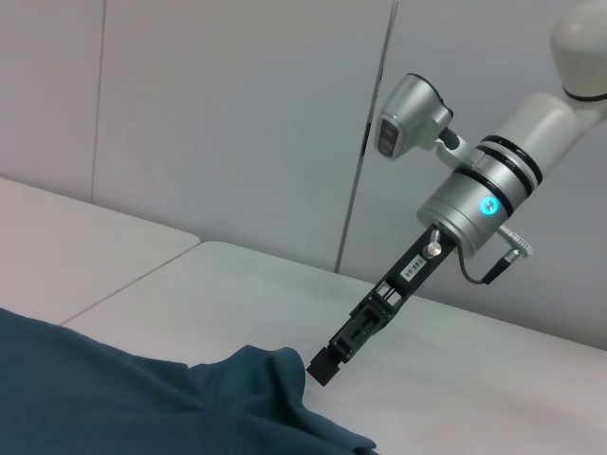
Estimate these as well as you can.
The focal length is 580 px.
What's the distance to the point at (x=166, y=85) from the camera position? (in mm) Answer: Maybe 793 mm.
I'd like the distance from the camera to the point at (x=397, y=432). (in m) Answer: Roughly 0.471 m.
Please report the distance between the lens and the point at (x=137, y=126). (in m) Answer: Roughly 0.823 m.
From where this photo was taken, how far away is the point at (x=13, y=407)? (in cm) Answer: Roughly 41.5 cm from the viewpoint.
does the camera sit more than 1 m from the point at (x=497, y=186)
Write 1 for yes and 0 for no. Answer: 0
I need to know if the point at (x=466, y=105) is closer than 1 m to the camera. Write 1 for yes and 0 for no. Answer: 1
